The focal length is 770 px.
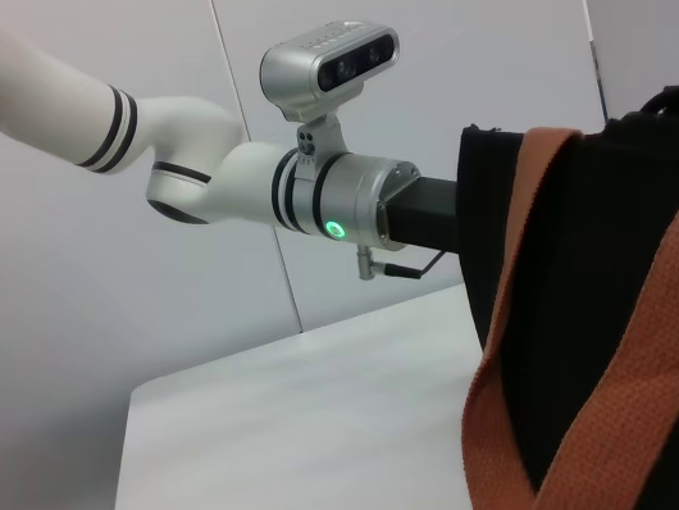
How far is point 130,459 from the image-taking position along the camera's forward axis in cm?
64.7

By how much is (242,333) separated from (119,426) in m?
0.164

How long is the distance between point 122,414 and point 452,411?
412 mm

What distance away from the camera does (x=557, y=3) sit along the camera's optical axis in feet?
2.861

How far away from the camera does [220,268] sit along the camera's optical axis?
2.733 feet

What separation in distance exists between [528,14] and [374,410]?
19.50 inches

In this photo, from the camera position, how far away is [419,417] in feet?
1.930

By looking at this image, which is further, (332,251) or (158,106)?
(332,251)

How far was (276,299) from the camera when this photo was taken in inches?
33.51

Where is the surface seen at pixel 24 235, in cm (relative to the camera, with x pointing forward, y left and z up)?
(78.8, 31.8, 2.0)

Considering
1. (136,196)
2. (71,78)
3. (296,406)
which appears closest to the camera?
(71,78)

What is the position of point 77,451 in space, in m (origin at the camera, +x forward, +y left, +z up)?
(0.834, 0.280, -0.210)

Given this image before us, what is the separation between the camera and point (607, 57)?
34.61 inches

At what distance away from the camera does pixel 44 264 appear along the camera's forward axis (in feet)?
2.613

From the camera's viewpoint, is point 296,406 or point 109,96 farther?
point 296,406

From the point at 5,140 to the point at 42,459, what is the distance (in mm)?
335

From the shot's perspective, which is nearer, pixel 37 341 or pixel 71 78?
pixel 71 78

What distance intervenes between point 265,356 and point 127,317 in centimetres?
15.2

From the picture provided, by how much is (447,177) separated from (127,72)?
361mm

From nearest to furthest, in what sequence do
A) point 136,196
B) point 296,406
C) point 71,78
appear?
1. point 71,78
2. point 296,406
3. point 136,196

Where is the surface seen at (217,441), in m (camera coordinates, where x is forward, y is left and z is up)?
(0.635, 0.100, -0.152)

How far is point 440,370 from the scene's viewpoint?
2.201 ft

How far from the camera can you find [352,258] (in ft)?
2.833
